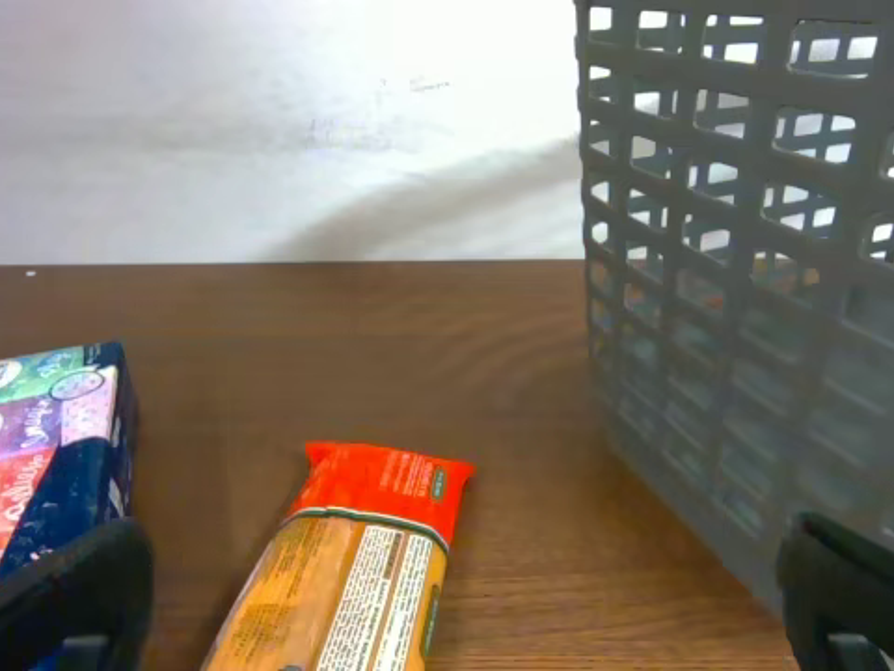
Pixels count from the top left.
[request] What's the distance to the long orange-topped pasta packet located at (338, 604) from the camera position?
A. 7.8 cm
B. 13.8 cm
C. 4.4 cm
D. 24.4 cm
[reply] D
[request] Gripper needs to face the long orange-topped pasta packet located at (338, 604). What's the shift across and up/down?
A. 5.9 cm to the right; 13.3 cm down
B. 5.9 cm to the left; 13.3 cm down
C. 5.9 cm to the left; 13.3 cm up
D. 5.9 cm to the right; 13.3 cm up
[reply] B
